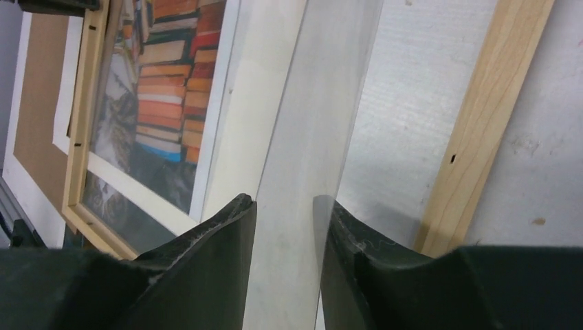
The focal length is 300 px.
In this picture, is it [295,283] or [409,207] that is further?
[295,283]

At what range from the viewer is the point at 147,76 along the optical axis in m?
0.315

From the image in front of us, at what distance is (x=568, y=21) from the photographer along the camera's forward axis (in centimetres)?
13.1

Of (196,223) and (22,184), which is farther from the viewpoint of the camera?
(22,184)

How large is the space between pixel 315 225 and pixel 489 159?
10.6cm

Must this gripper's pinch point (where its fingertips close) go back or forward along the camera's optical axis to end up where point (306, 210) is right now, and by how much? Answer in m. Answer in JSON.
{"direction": "forward", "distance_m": 0.054}

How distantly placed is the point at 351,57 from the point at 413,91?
0.147 ft

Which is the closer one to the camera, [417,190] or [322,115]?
[417,190]

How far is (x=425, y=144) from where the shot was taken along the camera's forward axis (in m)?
0.164

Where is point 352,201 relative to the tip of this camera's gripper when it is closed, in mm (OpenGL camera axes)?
(42, -5, -37)

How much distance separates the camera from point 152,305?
0.048m

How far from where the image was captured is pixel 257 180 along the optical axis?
0.229 metres

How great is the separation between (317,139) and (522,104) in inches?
4.33

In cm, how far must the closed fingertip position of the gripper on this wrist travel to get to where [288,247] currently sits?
7.3

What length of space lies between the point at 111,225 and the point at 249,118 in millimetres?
243

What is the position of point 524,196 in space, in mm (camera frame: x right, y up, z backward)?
(111, -15, -139)

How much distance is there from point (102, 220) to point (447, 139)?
388 mm

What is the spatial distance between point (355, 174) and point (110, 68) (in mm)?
337

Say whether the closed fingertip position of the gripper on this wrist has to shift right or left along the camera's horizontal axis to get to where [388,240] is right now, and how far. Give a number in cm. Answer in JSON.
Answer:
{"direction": "right", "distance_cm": 3.3}

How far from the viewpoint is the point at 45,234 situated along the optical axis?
47.4 centimetres

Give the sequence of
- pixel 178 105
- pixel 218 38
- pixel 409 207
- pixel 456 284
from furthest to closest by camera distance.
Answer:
1. pixel 178 105
2. pixel 218 38
3. pixel 409 207
4. pixel 456 284

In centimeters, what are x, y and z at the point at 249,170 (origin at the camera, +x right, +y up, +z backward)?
(-3.1, -0.5, -23.4)

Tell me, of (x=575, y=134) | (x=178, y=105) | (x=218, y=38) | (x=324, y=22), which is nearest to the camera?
(x=575, y=134)

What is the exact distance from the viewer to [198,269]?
6.3 centimetres

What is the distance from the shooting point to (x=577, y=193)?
129 millimetres

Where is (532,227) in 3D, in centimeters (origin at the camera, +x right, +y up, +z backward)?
(11.3, -2.9, -13.7)

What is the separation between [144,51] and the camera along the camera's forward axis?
0.320 m
